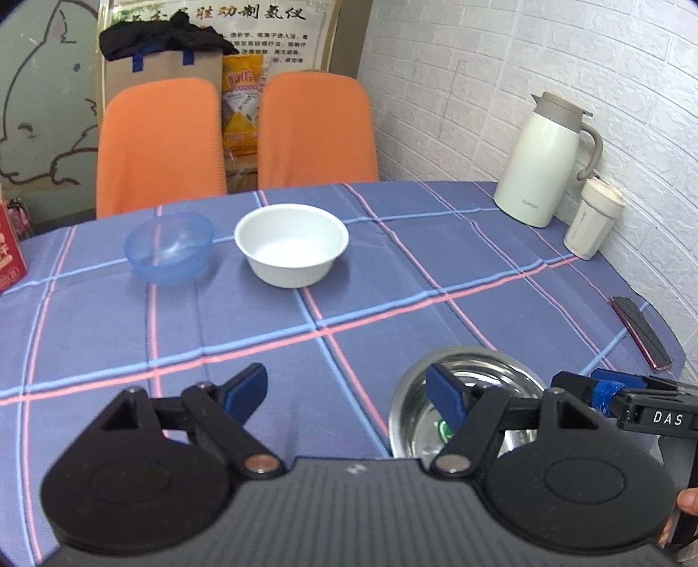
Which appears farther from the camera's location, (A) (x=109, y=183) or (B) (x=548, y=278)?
(A) (x=109, y=183)

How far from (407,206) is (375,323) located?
268 mm

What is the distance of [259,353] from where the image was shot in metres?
0.262

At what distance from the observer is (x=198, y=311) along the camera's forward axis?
28.0 centimetres

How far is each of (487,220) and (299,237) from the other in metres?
0.339

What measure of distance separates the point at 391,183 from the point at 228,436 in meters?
0.560

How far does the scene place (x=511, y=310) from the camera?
36.0 centimetres

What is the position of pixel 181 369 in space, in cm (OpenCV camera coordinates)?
(-14.7, 6.5, 23.2)

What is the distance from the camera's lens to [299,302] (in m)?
0.315

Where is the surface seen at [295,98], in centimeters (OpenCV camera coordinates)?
(-18.4, -53.9, 78.9)

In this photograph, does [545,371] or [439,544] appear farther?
[545,371]

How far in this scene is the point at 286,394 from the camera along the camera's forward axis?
0.239m

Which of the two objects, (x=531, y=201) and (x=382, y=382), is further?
(x=531, y=201)

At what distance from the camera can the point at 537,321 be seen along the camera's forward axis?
354 millimetres

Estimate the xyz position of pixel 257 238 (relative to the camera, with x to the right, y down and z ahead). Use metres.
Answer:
(-0.112, -0.056, 0.337)

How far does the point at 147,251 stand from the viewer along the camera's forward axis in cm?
30.3

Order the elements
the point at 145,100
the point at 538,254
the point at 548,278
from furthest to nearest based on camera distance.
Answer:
1. the point at 145,100
2. the point at 538,254
3. the point at 548,278

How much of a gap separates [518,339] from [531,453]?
300mm

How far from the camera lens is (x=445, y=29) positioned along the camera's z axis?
71.5 cm

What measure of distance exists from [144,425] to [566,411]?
11.8 centimetres

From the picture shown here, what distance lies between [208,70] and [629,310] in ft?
4.192

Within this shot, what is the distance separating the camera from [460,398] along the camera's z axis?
10.8 centimetres

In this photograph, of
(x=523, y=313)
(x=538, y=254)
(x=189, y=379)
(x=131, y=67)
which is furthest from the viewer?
(x=131, y=67)
